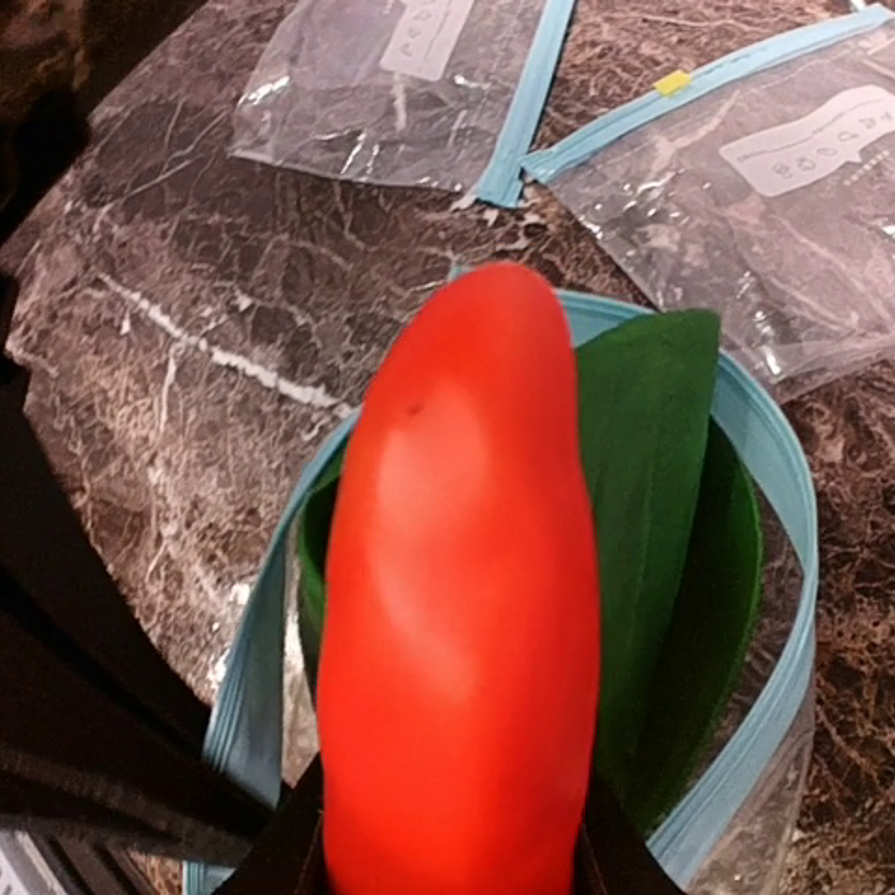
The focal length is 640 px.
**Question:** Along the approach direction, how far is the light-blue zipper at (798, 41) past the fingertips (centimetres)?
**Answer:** 19.9

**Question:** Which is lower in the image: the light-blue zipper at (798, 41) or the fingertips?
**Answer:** the fingertips

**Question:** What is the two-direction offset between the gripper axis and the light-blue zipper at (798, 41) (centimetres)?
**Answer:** 14.8 right / 15.5 up

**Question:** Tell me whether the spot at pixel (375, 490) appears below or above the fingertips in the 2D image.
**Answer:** above

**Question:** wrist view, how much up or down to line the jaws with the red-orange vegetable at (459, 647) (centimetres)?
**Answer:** 4.9 up

